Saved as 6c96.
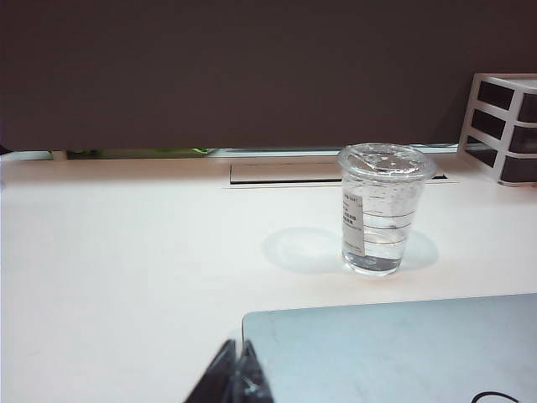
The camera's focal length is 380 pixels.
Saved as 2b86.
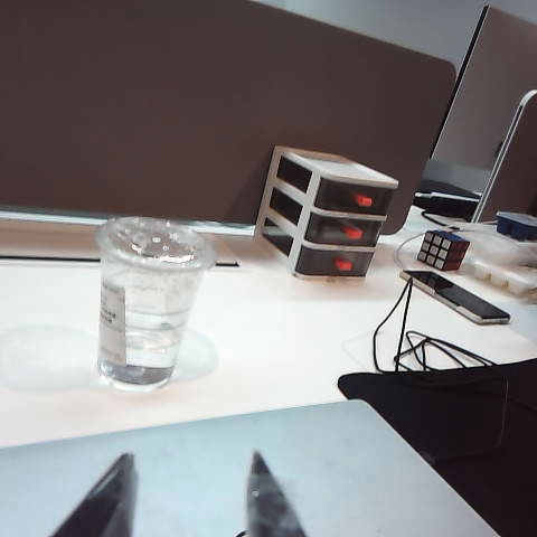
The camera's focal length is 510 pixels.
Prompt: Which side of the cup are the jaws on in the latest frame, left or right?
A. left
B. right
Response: B.

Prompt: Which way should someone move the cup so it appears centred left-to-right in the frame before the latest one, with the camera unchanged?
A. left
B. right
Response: A.

